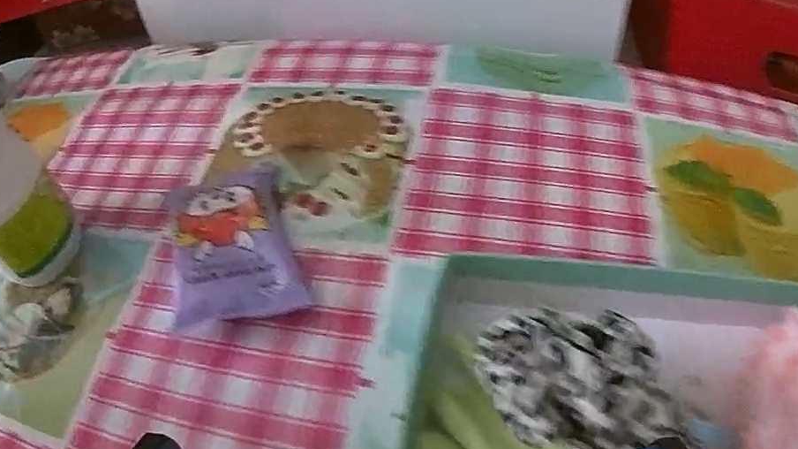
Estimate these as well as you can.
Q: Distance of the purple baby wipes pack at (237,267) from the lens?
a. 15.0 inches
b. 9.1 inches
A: b.
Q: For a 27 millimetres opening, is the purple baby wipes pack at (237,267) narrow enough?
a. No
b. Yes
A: a.
